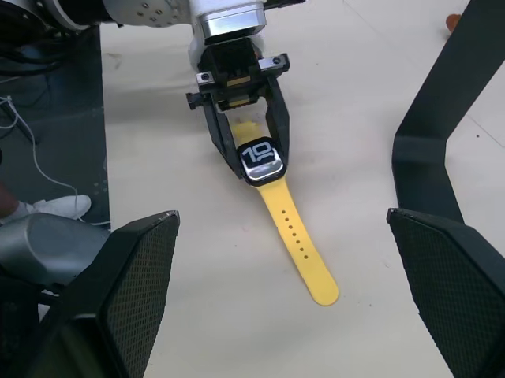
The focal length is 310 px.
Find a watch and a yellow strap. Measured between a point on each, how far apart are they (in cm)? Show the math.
Watch: pixel (263, 167), depth ≈ 24.0 cm
Yellow strap: pixel (276, 194), depth ≈ 25.7 cm
Gap in the image plane ≈ 2.4 cm
Depth gap = 25.7 - 24.0 = 1.7 cm
Straight-line distance = √(gap in the image plane² + depth gap²) = √(2.4² + 1.7²) = 2.9 cm
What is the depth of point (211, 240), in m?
0.248
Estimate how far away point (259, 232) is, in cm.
25.3
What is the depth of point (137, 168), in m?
0.288
